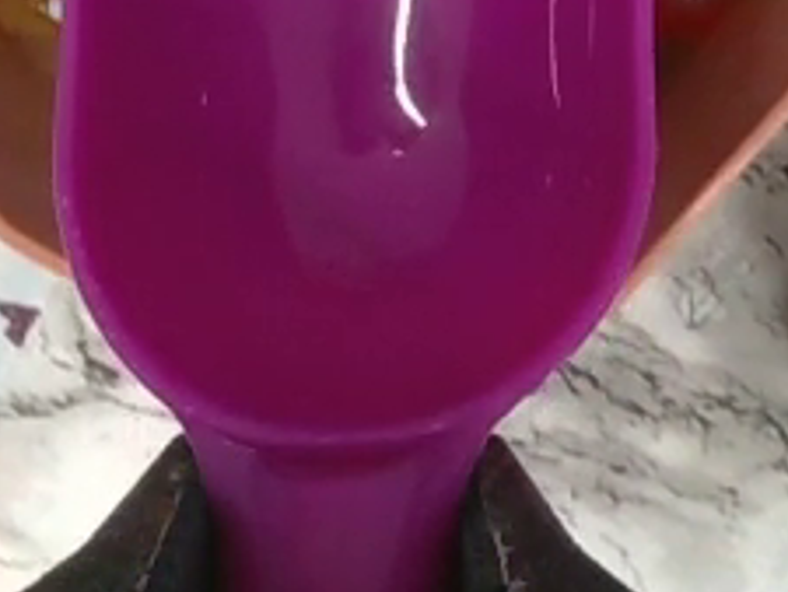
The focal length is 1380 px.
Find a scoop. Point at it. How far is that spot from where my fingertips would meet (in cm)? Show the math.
Where the fingertips would meet: pixel (359, 467), depth ≈ 14.9 cm
Scoop: pixel (351, 138), depth ≈ 15.0 cm
Ahead = object depth - fingertip depth = 15.0 - 14.9 = 0.1 cm
Right of the fingertips ≈ -0.1 cm
Down from the fingertips ≈ -3.6 cm
Straight-line distance = √(ahead² + right² + down²) = √(0.1² + (-0.1)² + (-3.6)²) = 3.6 cm
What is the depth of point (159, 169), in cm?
13.9
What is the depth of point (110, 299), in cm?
12.6
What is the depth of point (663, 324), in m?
0.233
